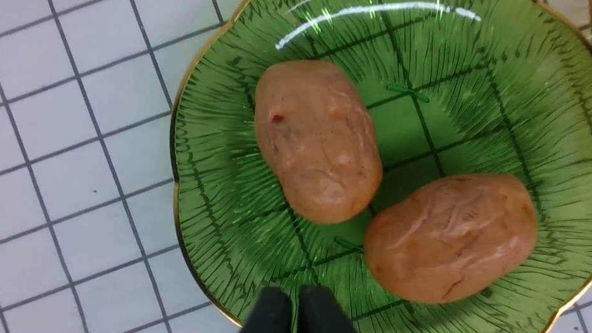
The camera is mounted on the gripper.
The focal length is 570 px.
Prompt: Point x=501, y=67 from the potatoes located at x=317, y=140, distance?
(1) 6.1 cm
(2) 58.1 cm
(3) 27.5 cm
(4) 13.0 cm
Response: 4

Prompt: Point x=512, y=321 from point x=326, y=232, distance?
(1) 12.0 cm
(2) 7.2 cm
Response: 1

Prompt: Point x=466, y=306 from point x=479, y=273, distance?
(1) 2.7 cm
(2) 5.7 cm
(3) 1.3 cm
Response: 2

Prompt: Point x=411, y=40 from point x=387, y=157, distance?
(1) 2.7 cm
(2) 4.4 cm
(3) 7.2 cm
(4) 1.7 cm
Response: 3

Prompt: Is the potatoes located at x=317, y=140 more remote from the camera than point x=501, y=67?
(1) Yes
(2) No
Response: 2

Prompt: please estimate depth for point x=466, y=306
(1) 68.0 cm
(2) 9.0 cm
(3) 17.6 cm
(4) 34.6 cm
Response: 4

